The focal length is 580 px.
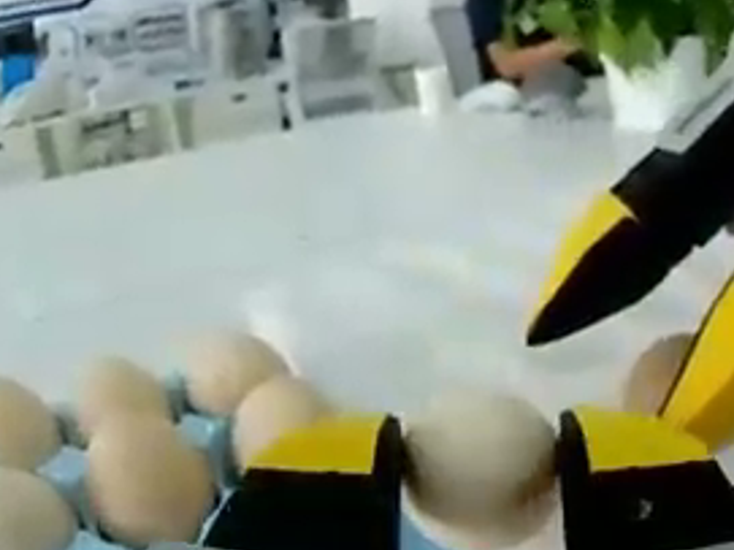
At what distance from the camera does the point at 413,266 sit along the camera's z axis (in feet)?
1.063

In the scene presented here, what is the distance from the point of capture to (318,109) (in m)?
2.885

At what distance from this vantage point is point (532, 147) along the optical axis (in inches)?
27.09

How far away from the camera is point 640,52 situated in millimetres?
600

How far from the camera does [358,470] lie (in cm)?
9.7

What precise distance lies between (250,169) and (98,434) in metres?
0.646

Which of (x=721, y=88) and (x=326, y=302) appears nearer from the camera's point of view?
(x=721, y=88)

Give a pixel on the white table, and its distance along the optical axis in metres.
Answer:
(177, 253), 0.486 metres

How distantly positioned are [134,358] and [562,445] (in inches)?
10.86

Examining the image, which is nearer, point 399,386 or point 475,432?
point 475,432

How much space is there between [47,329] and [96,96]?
112.21 inches

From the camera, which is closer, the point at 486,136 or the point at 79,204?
the point at 79,204

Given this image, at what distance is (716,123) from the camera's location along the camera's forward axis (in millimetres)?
140

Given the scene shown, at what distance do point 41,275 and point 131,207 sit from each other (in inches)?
8.15

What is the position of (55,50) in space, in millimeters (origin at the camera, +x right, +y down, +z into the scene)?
(-3501, -2171, 5271)

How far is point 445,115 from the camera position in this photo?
993mm

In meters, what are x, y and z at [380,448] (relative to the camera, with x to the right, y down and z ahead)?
(0.002, 0.033, 0.107)

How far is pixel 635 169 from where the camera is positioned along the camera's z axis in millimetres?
157
